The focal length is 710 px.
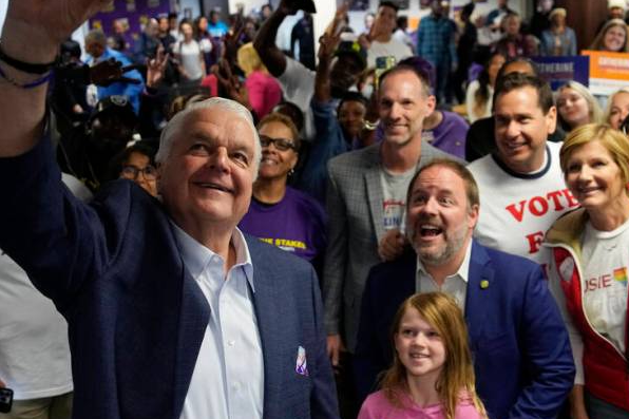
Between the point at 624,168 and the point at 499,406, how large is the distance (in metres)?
0.87

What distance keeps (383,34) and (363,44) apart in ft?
1.66

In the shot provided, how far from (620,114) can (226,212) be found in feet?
9.55

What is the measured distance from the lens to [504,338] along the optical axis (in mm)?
2113

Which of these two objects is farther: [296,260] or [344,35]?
[344,35]

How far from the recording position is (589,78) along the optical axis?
5.26 metres

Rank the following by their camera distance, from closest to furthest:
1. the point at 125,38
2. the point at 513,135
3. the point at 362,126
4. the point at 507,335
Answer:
the point at 507,335 < the point at 513,135 < the point at 362,126 < the point at 125,38

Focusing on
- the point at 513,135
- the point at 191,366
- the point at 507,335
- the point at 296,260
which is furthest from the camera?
the point at 513,135

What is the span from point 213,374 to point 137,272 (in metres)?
0.25

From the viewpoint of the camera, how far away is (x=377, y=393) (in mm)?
2094

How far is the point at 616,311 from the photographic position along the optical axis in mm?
2232

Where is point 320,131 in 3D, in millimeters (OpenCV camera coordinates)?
(35, -435, 3946)

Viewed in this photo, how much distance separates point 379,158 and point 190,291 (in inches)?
67.1

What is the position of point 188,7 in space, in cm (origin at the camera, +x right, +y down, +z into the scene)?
(-344, -555, 1983)

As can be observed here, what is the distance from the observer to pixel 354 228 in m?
2.88

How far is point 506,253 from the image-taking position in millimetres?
2171

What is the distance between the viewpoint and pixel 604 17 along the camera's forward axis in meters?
15.8

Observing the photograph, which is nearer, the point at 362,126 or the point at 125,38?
the point at 362,126

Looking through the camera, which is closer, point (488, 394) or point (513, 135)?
point (488, 394)

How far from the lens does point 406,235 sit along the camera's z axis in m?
2.24

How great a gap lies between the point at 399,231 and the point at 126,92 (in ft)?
21.6

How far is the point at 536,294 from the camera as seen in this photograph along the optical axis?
6.90 feet

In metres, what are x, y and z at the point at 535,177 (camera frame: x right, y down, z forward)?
(0.85, -0.12, 2.66)
